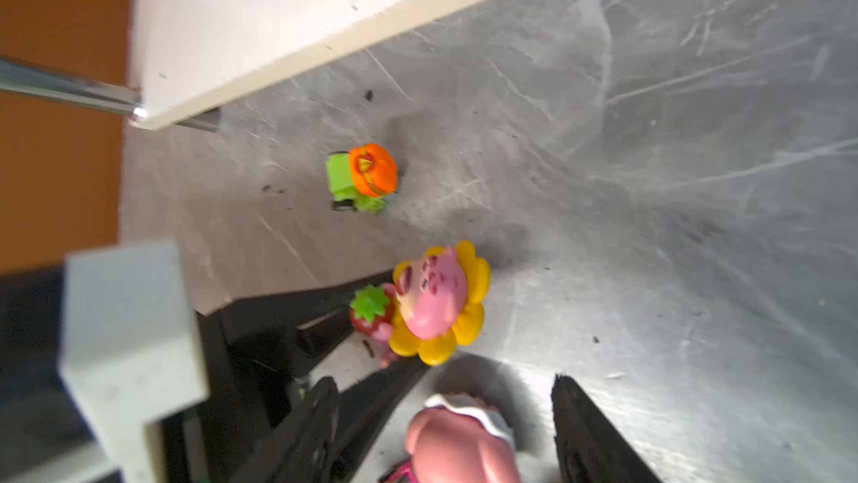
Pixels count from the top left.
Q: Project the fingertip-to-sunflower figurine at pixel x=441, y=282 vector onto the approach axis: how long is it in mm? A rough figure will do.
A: That'd be 52 millimetres.
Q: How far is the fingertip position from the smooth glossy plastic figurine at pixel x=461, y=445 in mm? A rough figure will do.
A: It measures 79 millimetres.
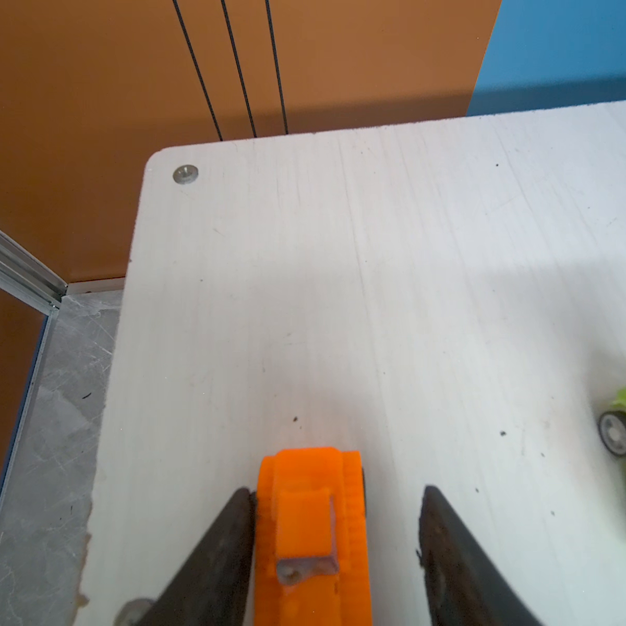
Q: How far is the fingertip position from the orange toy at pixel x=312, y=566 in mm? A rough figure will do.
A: It measures 20 millimetres.
